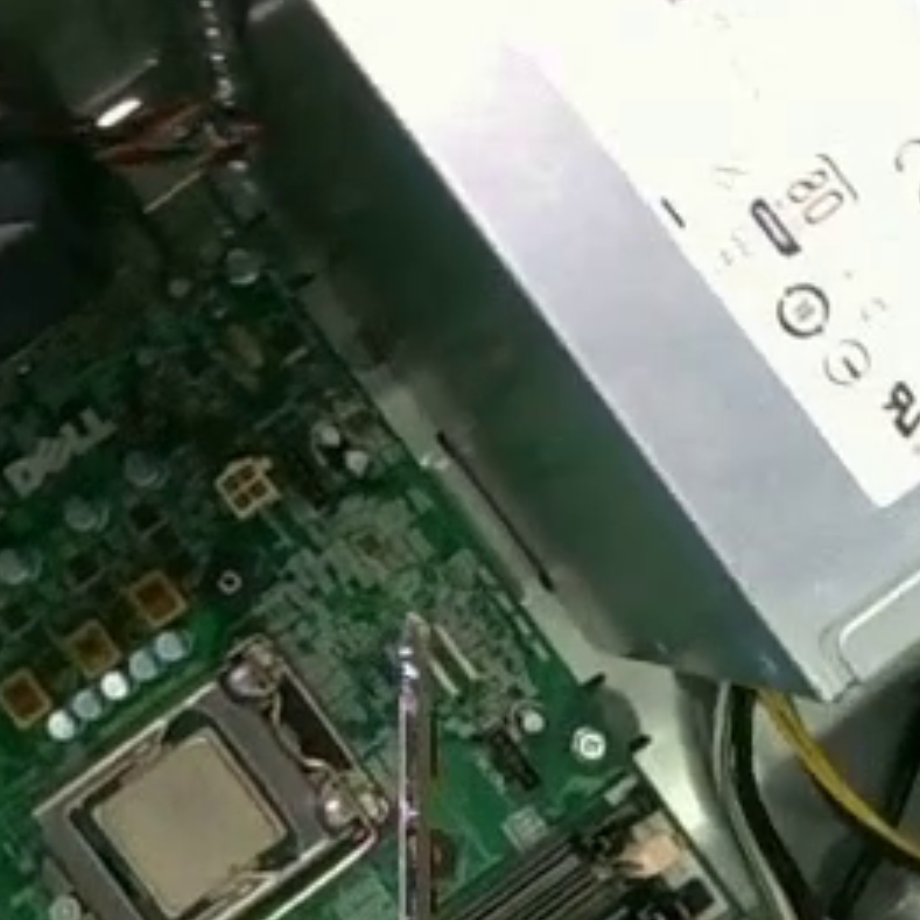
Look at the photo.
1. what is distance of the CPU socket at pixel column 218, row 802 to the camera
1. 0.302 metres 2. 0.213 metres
1
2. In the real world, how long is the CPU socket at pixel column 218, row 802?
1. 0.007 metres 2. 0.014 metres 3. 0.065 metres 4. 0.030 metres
3
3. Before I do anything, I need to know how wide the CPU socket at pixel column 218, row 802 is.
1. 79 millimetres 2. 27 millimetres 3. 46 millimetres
3
